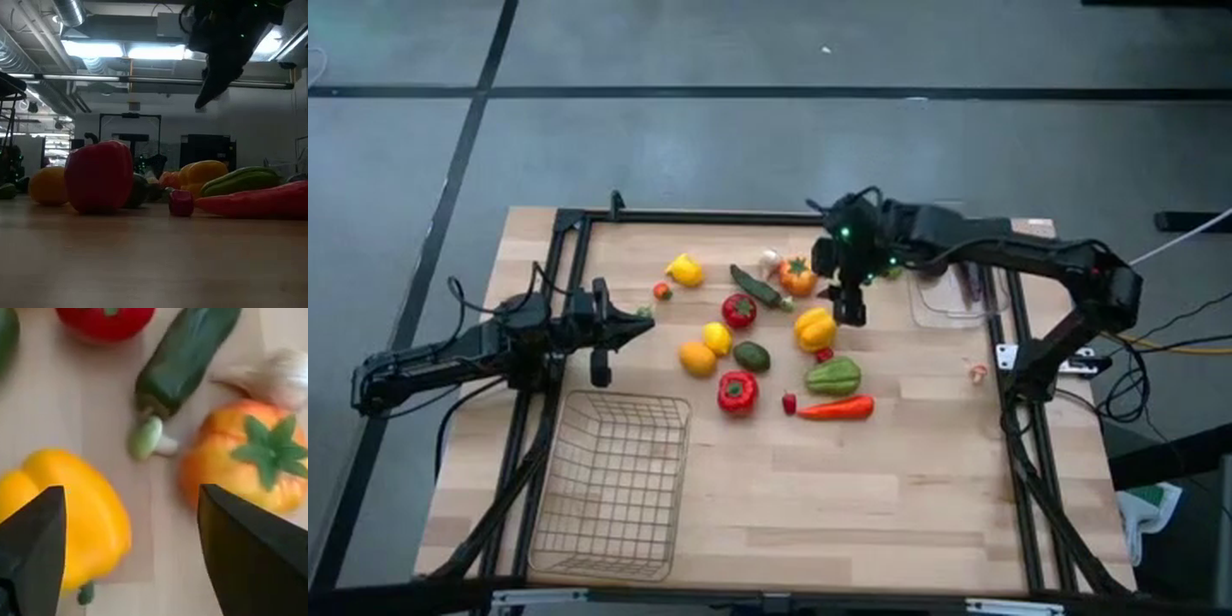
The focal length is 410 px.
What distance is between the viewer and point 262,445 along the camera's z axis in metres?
0.25

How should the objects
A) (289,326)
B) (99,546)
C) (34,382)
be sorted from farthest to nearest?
(289,326) → (34,382) → (99,546)

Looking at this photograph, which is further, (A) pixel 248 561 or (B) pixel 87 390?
(B) pixel 87 390

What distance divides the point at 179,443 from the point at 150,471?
0.03m

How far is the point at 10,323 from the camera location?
25.3cm

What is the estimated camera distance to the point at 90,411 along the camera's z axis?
292 mm

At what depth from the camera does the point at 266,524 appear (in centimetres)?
8.6

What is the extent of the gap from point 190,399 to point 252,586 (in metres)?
0.24

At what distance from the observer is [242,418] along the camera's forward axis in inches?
9.96

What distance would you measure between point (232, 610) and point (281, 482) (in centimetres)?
16.6

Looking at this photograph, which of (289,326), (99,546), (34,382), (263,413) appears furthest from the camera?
(289,326)

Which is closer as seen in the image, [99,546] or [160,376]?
[99,546]

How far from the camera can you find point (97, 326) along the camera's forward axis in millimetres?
253

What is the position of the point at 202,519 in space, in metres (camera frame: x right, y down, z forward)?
(0.012, 0.014, 0.106)

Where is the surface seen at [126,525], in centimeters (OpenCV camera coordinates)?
(-1.6, 3.6, 23.2)

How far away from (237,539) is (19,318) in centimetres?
26.5

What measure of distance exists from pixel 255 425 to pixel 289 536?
0.18 m

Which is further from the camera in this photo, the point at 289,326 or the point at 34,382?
the point at 289,326

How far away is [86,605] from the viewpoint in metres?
0.27

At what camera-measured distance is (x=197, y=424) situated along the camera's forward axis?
308mm

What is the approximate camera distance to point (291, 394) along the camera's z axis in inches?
11.16

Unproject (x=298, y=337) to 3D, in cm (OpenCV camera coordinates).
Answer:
(11.2, -9.9, 33.7)

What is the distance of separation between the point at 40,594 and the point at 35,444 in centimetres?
21.5
